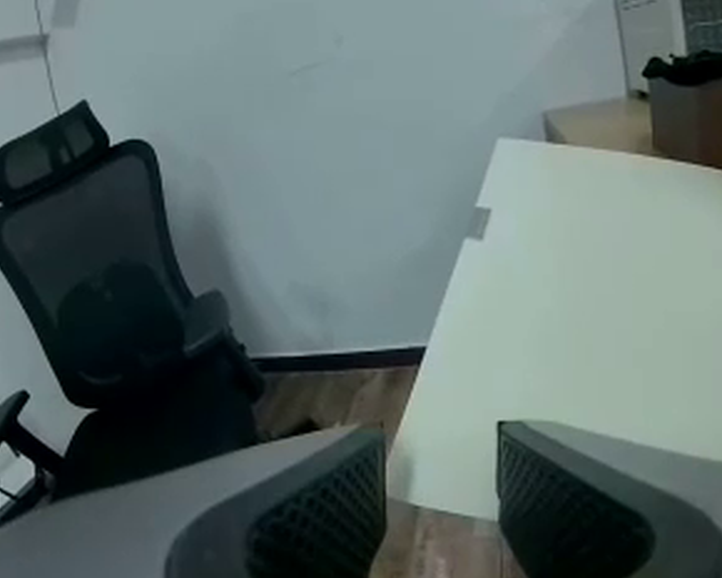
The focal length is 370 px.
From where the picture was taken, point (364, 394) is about 1.337 m away.
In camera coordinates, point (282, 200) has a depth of 1.125 m.
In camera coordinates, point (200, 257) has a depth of 1.366 m.
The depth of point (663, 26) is 0.403 m.
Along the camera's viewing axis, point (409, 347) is 1.303 m out.
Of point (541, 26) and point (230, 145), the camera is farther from point (230, 145).
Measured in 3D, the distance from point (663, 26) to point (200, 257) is 1.482 m.
